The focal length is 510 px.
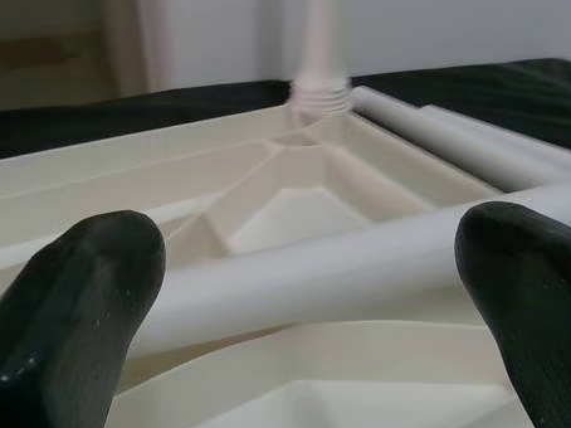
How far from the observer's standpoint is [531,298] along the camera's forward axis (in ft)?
0.26

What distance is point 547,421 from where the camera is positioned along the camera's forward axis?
0.251 feet

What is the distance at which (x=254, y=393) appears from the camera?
7.97 inches

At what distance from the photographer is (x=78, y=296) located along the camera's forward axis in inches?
2.58

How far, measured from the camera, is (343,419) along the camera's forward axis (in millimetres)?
198

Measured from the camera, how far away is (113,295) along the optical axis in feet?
0.26

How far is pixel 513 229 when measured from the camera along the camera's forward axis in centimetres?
8.6

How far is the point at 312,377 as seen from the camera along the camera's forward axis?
208 mm

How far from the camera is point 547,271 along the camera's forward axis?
0.07 m

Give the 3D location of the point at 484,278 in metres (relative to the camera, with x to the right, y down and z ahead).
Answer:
(0.036, 0.012, 0.094)

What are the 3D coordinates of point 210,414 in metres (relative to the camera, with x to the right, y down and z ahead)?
(-0.029, 0.077, 0.197)

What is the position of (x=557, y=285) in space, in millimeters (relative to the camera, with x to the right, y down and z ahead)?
(38, 10, 73)
